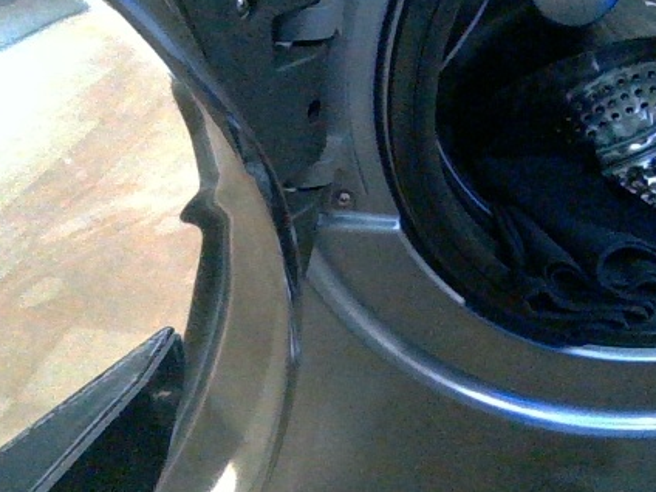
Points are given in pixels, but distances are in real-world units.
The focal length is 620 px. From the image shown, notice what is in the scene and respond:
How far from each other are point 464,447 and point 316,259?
213 mm

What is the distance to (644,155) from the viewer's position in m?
0.719

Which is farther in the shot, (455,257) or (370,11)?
(455,257)

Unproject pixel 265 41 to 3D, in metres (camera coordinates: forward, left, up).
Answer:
(0.262, 0.026, 0.086)

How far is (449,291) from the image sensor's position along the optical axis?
1.375 ft

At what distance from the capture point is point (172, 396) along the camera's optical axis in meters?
0.097

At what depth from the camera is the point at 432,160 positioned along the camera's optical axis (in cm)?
36.9

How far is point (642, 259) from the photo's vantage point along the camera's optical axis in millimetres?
396

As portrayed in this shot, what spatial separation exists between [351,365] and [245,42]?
27.1cm

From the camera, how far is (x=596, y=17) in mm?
717

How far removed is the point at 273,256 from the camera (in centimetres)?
20.0

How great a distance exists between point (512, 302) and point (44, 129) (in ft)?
1.069

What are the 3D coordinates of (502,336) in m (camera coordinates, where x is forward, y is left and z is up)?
(0.435, -0.125, -0.065)

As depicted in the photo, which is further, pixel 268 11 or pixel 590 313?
pixel 590 313

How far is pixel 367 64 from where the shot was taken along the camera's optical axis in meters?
0.335

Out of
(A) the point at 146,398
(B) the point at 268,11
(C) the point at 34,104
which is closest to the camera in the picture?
(A) the point at 146,398

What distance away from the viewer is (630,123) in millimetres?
761

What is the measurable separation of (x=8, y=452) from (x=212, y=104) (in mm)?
108

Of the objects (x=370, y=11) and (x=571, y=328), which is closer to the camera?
(x=370, y=11)

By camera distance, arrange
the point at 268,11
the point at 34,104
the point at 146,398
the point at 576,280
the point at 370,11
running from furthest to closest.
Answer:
the point at 576,280 → the point at 370,11 → the point at 268,11 → the point at 34,104 → the point at 146,398

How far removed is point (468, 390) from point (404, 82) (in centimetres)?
24.0

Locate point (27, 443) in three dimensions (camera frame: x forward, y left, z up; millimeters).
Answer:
(73, 34, -23)

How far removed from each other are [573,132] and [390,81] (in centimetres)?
51.9
